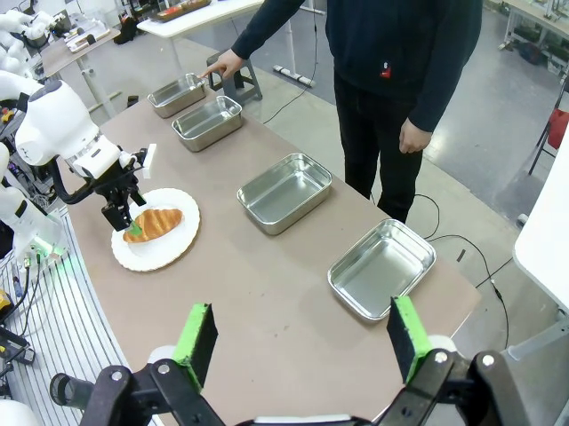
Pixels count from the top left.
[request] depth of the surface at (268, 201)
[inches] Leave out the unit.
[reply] 27.9
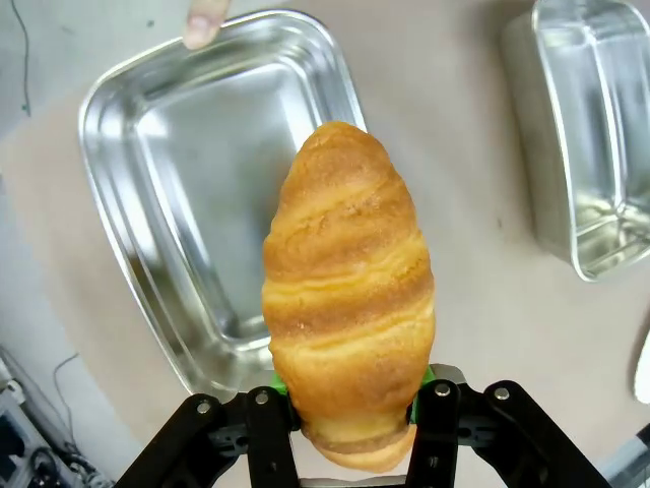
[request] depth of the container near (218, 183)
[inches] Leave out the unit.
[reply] 8.1
